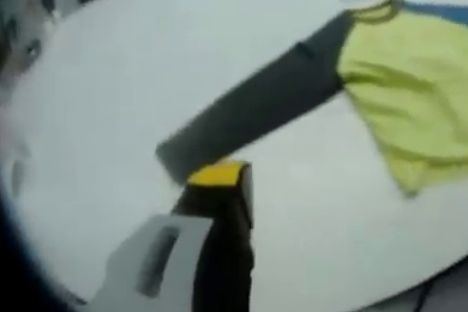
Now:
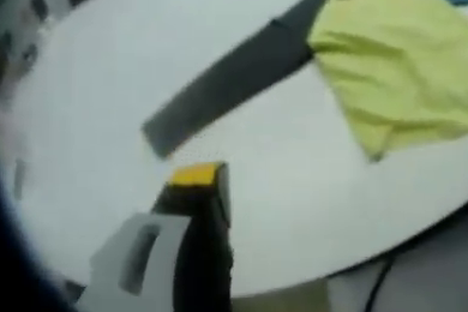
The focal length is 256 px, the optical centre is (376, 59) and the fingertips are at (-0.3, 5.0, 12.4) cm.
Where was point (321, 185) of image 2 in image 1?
[355, 221]
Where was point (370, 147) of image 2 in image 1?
[406, 184]
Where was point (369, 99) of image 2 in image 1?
[401, 133]
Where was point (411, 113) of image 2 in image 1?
[444, 149]
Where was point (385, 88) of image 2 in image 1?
[417, 122]
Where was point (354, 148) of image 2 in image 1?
[389, 184]
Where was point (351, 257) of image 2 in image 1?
[385, 292]
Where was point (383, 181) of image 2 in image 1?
[417, 217]
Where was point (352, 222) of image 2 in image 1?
[386, 258]
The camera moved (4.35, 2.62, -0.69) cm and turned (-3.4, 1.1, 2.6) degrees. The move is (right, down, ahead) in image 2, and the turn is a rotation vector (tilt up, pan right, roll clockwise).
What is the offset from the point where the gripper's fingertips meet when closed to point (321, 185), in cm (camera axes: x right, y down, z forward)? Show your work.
Same point in image 1: (355, 221)
Lens distortion: too large to triangulate
Estimated depth ≈ 26.4 cm
Right of the camera ≈ -6.4 cm
Down from the camera ≈ 14.6 cm
From the fingertips = (right, down, depth) − fingertips = (-6.4, 14.6, 26.4) − (-0.3, 5.0, 12.4) = (-6.1, 9.6, 14.0) cm
Between the fingers? no
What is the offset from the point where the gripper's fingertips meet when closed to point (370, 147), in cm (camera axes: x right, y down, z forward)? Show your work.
Same point in image 1: (406, 184)
Lens distortion: too large to triangulate
Estimated depth ≈ 30.0 cm
Right of the camera ≈ -0.7 cm
Down from the camera ≈ 10.9 cm
From the fingertips = (right, down, depth) − fingertips = (-0.7, 10.9, 30.0) − (-0.3, 5.0, 12.4) = (-0.4, 5.9, 17.6) cm
Between the fingers? no
